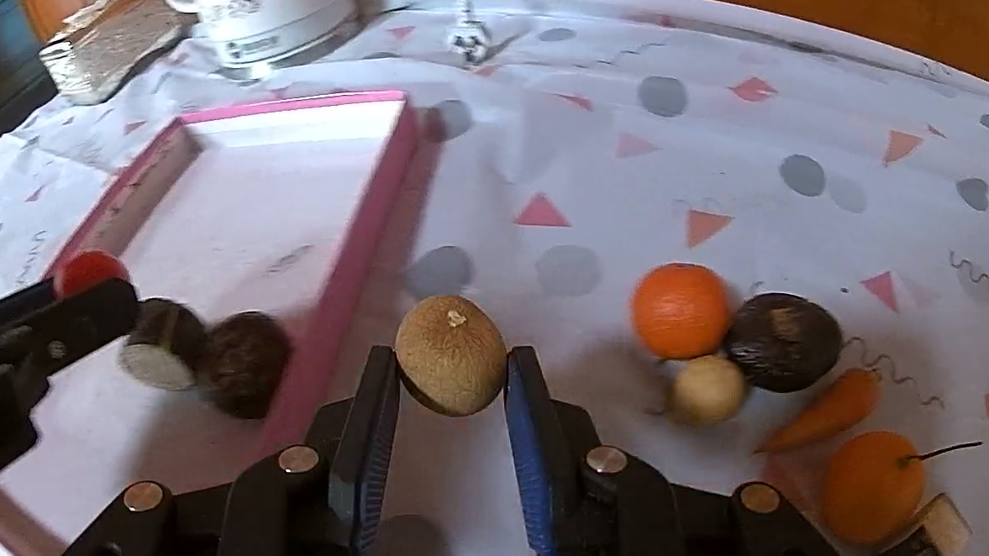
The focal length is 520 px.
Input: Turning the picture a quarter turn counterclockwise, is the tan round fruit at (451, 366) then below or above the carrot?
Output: below
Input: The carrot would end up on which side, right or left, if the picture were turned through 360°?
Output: right
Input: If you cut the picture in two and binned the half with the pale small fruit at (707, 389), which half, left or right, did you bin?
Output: right
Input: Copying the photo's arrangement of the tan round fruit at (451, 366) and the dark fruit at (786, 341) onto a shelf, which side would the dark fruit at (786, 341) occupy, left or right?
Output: right
